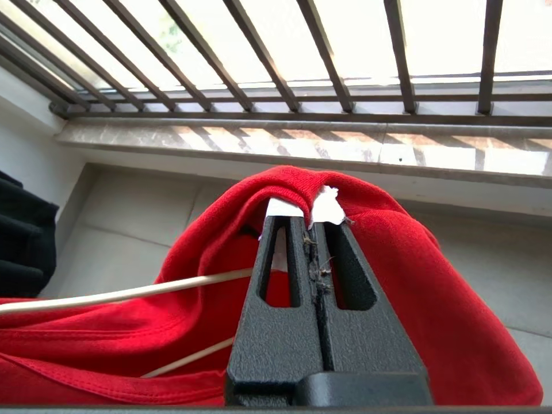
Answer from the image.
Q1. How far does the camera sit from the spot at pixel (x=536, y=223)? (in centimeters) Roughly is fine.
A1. approximately 82 centimeters

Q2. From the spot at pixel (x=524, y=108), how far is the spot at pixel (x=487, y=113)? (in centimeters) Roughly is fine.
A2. approximately 5 centimeters

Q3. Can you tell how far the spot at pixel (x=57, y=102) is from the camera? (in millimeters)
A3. approximately 1335 millimeters

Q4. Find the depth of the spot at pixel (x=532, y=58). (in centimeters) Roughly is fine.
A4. approximately 62 centimeters

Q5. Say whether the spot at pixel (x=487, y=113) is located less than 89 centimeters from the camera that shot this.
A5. yes

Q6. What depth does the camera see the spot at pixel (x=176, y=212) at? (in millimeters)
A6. approximately 1347 millimeters

